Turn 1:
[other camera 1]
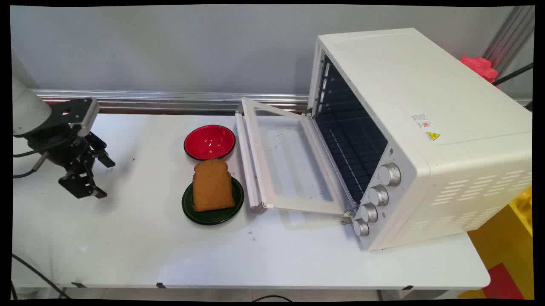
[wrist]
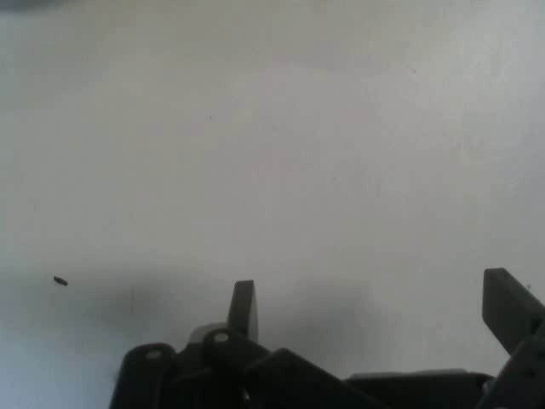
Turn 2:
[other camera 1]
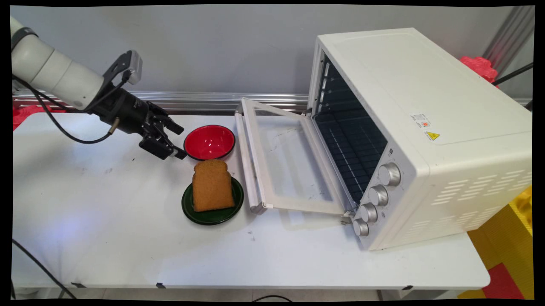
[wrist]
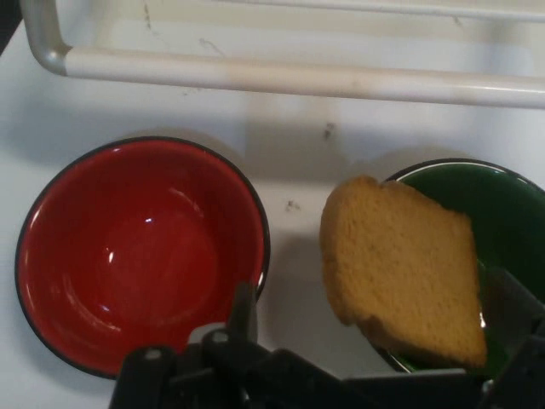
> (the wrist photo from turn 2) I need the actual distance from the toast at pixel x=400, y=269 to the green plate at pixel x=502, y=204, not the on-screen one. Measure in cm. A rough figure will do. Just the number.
10
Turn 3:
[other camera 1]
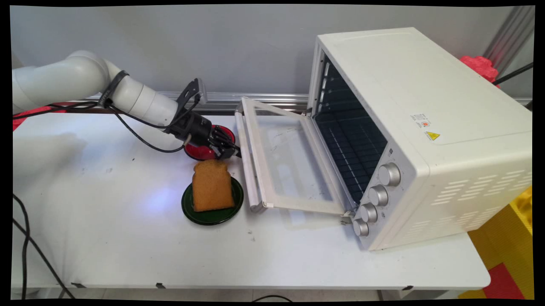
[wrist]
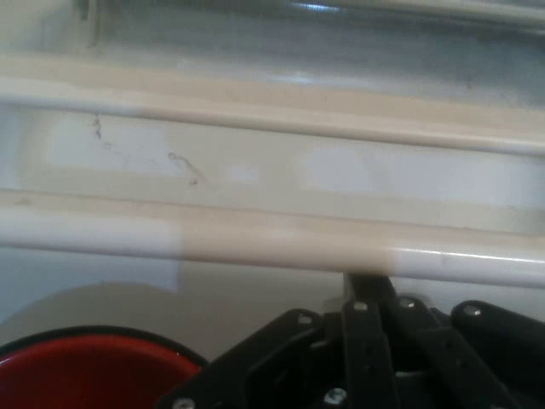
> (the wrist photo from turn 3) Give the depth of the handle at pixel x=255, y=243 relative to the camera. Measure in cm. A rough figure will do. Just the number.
18
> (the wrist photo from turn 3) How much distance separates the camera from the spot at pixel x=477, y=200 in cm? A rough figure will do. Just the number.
34
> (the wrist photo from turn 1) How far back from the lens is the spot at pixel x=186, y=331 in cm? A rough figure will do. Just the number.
31
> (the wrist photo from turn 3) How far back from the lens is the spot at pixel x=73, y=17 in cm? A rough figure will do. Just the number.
38
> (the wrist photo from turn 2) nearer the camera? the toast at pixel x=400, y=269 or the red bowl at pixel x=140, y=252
toast
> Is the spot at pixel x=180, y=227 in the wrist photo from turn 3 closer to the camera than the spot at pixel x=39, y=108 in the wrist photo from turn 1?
Yes.
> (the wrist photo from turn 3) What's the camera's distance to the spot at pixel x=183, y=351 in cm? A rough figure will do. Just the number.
21
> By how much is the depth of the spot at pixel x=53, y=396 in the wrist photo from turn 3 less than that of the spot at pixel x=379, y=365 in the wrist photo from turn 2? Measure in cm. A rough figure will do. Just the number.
14
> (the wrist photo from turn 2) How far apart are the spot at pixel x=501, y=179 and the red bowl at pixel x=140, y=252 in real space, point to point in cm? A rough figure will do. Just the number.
25
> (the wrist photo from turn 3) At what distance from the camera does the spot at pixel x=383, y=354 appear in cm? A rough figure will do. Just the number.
11
